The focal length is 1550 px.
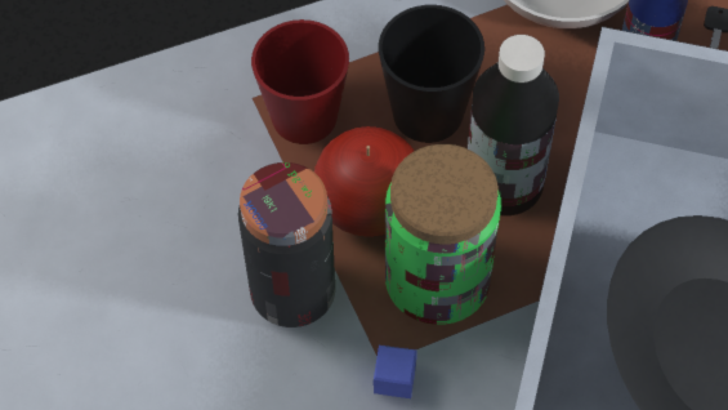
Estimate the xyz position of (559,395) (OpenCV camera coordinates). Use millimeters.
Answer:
(139, 135, 1100)

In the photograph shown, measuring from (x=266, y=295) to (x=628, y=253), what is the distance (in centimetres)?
25.3

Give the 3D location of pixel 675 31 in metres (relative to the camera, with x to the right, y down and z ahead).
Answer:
(0.240, -0.133, 1.205)

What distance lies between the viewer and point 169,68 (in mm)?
1248

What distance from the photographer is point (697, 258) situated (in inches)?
42.09

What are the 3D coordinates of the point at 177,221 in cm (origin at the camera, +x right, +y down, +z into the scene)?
(-14.3, 1.2, 117.7)

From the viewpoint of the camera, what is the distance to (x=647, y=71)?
3.705 ft

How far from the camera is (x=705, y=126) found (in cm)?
116.9

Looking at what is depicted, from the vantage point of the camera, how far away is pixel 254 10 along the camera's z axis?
2165 mm

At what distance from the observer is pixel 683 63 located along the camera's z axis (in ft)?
3.646

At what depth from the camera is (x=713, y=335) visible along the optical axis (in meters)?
1.049

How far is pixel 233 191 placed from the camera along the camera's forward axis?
1.190 metres

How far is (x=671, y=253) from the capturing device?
1.060 m

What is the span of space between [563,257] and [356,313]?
0.184 metres
